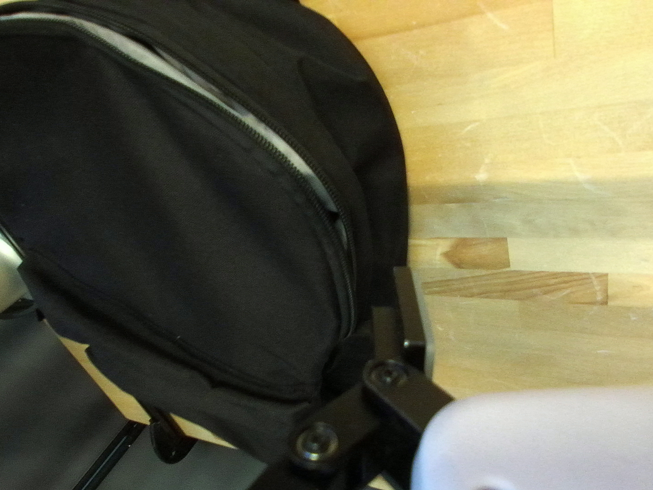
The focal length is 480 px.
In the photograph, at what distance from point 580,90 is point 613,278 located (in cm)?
12.7

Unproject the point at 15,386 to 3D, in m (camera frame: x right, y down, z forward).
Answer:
(-0.593, 0.271, 0.941)

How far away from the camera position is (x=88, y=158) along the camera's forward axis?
0.922 ft

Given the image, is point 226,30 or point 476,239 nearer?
point 226,30

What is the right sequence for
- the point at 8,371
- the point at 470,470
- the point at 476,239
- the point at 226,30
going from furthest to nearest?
1. the point at 8,371
2. the point at 476,239
3. the point at 226,30
4. the point at 470,470

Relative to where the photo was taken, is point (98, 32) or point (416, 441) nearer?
point (416, 441)

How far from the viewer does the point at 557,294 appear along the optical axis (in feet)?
1.067

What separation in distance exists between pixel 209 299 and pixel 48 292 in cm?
15.8

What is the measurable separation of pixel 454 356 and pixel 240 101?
0.295 metres

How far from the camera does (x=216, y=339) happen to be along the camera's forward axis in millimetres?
332

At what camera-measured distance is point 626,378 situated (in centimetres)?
34.1

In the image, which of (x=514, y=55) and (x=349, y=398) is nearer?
(x=349, y=398)

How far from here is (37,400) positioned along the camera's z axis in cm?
95.8

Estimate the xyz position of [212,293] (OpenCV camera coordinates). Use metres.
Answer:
(-0.071, 0.031, 0.303)

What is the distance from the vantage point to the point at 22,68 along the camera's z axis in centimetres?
26.1

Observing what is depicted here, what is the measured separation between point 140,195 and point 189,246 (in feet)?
0.129

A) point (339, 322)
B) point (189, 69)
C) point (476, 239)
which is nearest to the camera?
point (189, 69)

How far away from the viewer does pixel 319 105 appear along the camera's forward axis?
0.251 metres

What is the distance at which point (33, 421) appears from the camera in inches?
37.21

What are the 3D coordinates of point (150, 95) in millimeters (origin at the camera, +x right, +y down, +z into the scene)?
(-83, -70, 234)

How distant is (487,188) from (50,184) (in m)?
0.275

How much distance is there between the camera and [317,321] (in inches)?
11.07

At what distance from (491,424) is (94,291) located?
1.183ft
